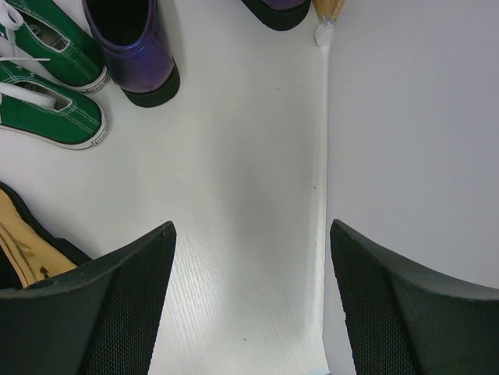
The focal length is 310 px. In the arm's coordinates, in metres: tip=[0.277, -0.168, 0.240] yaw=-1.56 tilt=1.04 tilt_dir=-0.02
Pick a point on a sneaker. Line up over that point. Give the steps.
Sneaker: pixel (39, 108)
Where the gripper would land: (241, 234)
Error right in the image ≈ -0.221 m
Error up in the image ≈ 0.132 m
Image right, in the arm's axes = (cos(yaw), sin(yaw)) = (cos(-1.56), sin(-1.56)) = (0.011, -1.000)
Image up, in the arm's axes = (-sin(yaw), cos(yaw)) = (1.000, 0.011)
Move = error right × image right + error up × image up = -0.221 × (0.011, -1.000) + 0.132 × (1.000, 0.011) = (0.130, 0.222) m
Target = tip + move = (0.277, -0.168) + (0.130, 0.222) = (0.407, 0.054) m
Distance to move = √(0.130² + 0.222²) = 0.257 m
Lined up to begin with (within 0.02 m)? 0.257 ≥ 0.02, so no
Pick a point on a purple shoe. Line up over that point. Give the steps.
Purple shoe: pixel (129, 31)
Where the gripper would land: (241, 234)
Error right in the image ≈ -0.117 m
Error up in the image ≈ 0.201 m
Image right, in the arm's axes = (cos(yaw), sin(yaw)) = (cos(-1.56), sin(-1.56)) = (0.011, -1.000)
Image up, in the arm's axes = (-sin(yaw), cos(yaw)) = (1.000, 0.011)
Move = error right × image right + error up × image up = -0.117 × (0.011, -1.000) + 0.201 × (1.000, 0.011) = (0.200, 0.119) m
Target = tip + move = (0.277, -0.168) + (0.200, 0.119) = (0.477, -0.049) m
Distance to move = √(0.200² + 0.119²) = 0.233 m
Lined up to begin with (within 0.02 m)? 0.233 ≥ 0.02, so no
